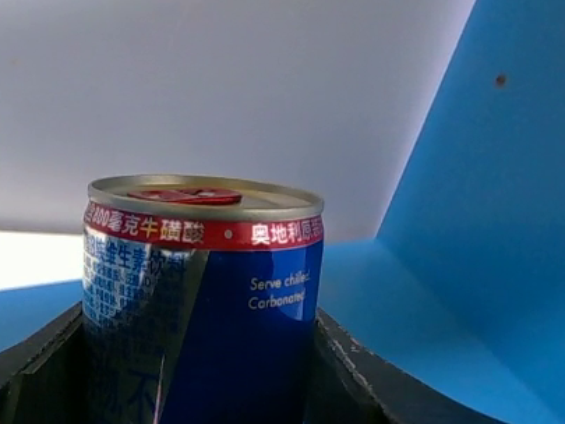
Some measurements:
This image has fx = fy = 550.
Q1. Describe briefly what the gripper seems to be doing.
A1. Holding a drink can

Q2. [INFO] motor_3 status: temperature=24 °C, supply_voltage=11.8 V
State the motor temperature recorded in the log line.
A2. The log line records a motor temperature of 24 °C.

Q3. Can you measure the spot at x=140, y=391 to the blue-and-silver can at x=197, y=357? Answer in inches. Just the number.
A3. 0.5

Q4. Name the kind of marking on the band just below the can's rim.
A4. White Chinese characters

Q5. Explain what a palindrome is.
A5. A palindrome is a word or phrase that reads the same forwards and backwards.

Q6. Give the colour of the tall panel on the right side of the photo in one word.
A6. Blue

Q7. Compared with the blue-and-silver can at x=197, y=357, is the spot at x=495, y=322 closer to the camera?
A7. no

